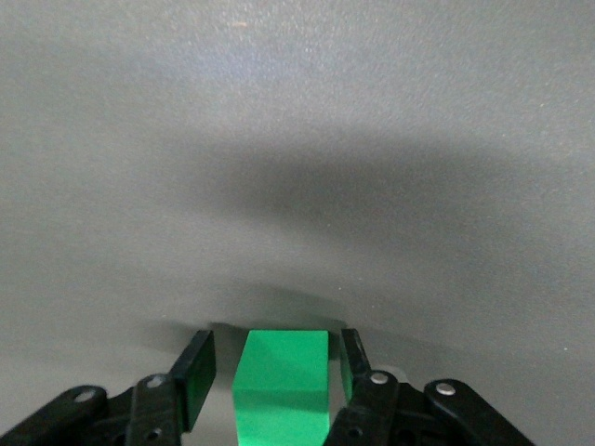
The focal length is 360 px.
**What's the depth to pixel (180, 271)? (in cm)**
about 14.9 cm

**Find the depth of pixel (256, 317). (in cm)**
about 15.4 cm

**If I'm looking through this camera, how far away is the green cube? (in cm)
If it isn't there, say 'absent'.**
about 12.8 cm

